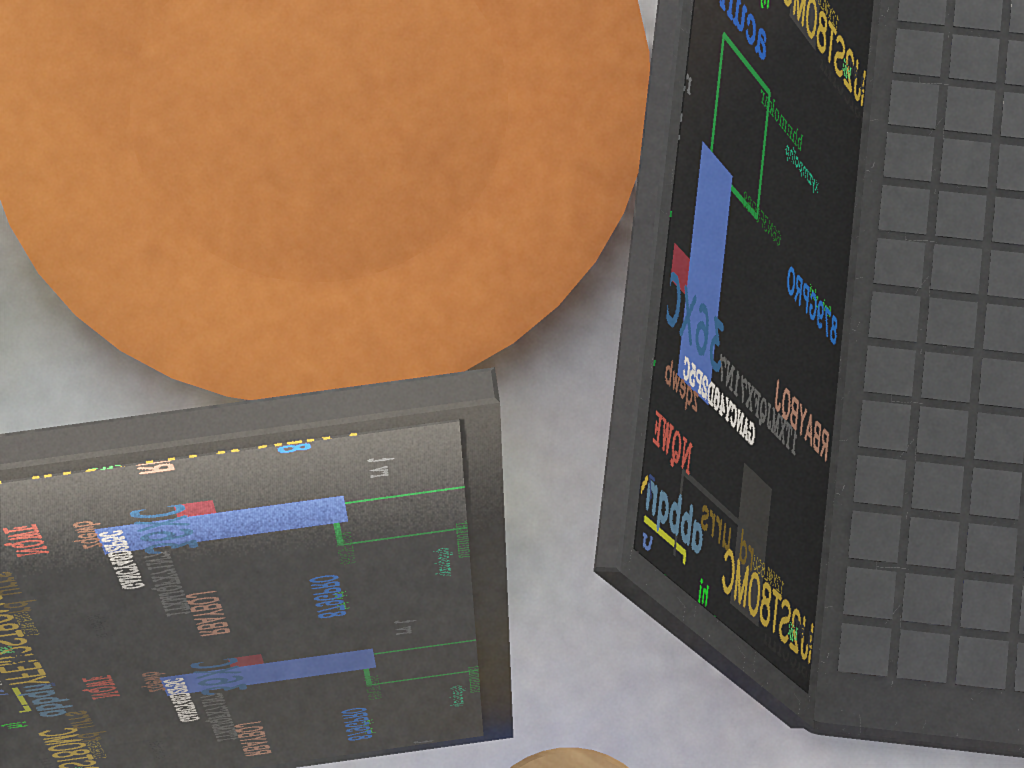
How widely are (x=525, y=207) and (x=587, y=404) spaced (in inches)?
2.76

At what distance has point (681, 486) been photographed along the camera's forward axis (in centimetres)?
109.0

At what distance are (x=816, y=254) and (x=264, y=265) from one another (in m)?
0.189

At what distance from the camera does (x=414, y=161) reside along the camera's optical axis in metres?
1.273

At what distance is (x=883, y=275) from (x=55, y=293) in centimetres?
27.8

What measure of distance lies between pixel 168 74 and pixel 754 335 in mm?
249

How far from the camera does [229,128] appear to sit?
1.277m

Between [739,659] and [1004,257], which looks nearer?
[739,659]

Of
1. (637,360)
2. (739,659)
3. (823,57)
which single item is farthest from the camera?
(823,57)

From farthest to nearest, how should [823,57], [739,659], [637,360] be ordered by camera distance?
1. [823,57]
2. [739,659]
3. [637,360]

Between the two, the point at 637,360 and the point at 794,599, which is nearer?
the point at 637,360

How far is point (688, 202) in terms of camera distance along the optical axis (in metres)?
1.097

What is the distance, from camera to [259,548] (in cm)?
88.3

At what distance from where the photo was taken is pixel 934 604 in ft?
3.989

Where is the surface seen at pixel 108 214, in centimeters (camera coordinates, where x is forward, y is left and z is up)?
(126.1, 13.6, 5.7)

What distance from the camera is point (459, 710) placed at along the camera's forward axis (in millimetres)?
1079

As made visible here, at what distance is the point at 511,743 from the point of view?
1217mm

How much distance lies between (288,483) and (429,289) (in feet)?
1.388

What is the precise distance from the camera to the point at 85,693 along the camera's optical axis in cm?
99.6

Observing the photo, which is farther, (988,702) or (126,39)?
(126,39)

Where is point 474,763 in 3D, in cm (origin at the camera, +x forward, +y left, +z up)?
(121.5, 1.2, -12.3)

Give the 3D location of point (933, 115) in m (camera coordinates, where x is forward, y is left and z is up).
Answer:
(1.266, -0.142, 0.091)

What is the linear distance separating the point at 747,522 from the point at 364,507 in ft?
0.992
